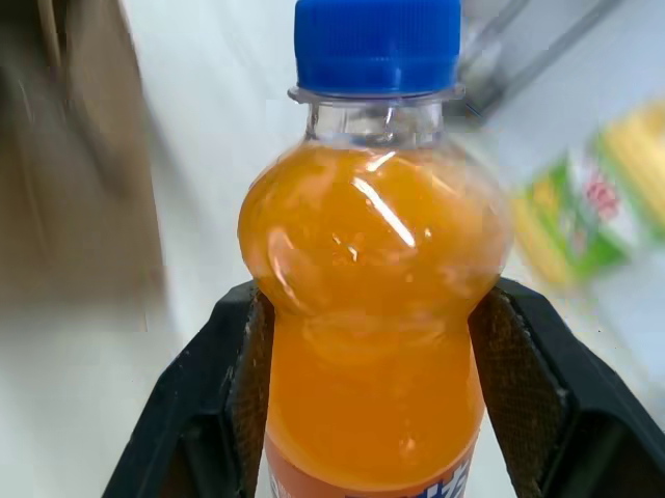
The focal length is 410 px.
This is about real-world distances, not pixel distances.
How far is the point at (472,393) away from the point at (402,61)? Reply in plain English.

I get 71 mm.

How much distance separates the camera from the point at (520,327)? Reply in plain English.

Maybe 71 mm.

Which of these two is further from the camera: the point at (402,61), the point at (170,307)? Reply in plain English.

The point at (170,307) is more distant.

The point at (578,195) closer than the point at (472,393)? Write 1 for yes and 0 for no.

0

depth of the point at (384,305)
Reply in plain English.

Maybe 75 mm.

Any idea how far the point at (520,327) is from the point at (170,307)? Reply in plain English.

That's roughly 214 mm.

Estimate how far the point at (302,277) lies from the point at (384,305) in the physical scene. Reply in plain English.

My estimate is 16 mm.

